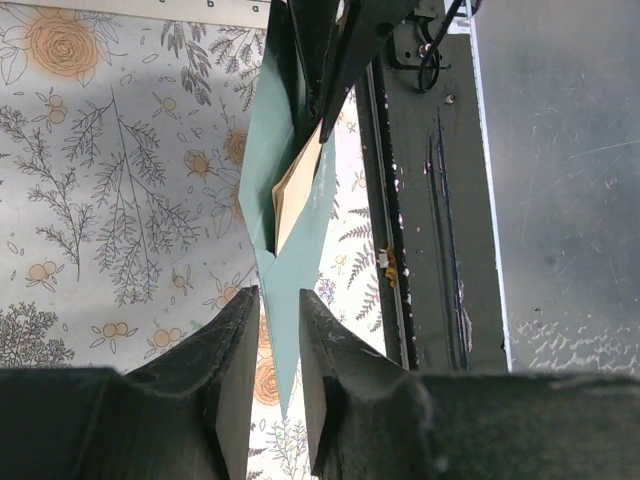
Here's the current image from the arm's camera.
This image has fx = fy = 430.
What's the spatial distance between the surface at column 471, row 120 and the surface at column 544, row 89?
About 131 millimeters, straight-line.

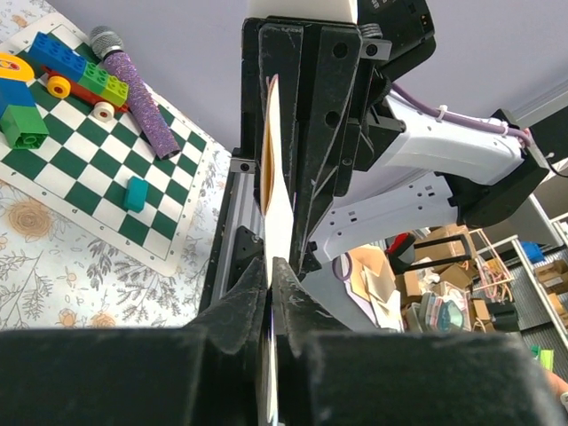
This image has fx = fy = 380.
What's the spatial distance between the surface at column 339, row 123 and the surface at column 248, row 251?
About 472 millimeters, straight-line.

